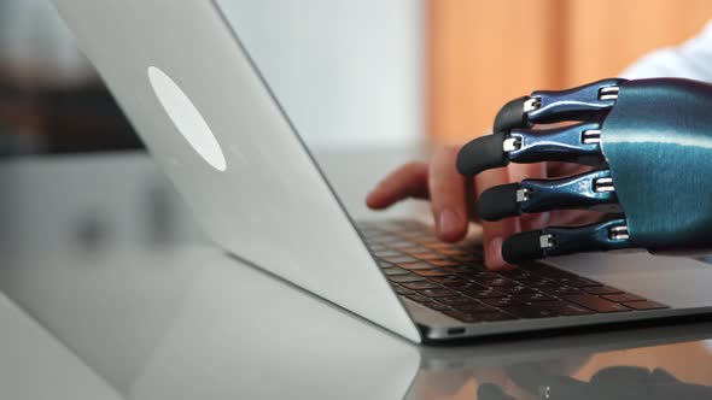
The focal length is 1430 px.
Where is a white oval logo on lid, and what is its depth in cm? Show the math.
Location: (187, 118)
Endpoints: (150, 66), (223, 170)
Size in the image = √((223 − 150)² + (170 − 66)²) = 127 px
Real size ≈ 6.1 cm
Distance = focal length × real size ÷ size in the image = 1430 × 6.1 ÷ 127 = 68.7 cm
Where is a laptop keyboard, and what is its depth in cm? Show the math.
Location: (483, 286)
Endpoints: (367, 245), (666, 307)
Size in the image = √((666 − 367)² + (307 − 245)²) = 305 px
Real size ≈ 15.0 cm
Distance = focal length × real size ÷ size in the image = 1430 × 15.0 ÷ 305 = 70.3 cm
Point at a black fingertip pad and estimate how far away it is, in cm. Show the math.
Location: (483, 154)
Endpoints: (457, 168), (506, 137)
Size in the image = √((506 − 457)² + (168 − 137)²) = 58 px
Real size ≈ 2.9 cm
Distance = focal length × real size ÷ size in the image = 1430 × 2.9 ÷ 58 = 71.5 cm
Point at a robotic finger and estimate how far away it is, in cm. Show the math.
Location: (549, 195)
Endpoints: (478, 204), (614, 189)
Size in the image = √((614 − 478)² + (204 − 189)²) = 137 px
Real size ≈ 6.6 cm
Distance = focal length × real size ÷ size in the image = 1430 × 6.6 ÷ 137 = 68.9 cm
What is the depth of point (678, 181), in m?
0.636
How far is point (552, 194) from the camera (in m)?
0.684
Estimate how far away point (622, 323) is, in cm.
63.4
